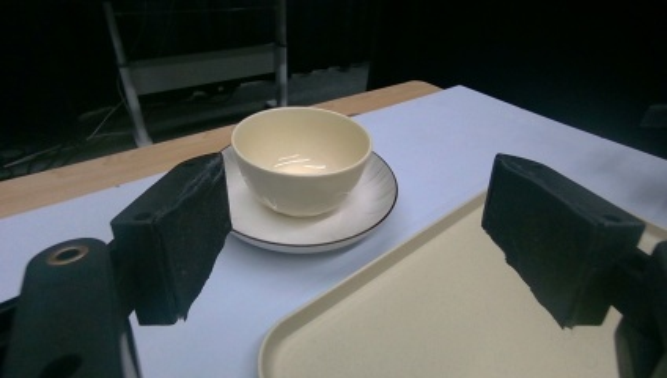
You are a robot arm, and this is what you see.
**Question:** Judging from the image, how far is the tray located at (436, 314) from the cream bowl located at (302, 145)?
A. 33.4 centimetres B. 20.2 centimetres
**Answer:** B

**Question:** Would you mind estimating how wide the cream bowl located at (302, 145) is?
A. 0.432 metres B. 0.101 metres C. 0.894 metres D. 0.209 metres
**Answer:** B

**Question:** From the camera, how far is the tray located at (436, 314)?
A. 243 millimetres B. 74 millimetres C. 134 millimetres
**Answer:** A

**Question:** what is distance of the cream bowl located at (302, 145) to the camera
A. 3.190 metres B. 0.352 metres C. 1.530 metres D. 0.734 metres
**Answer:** B

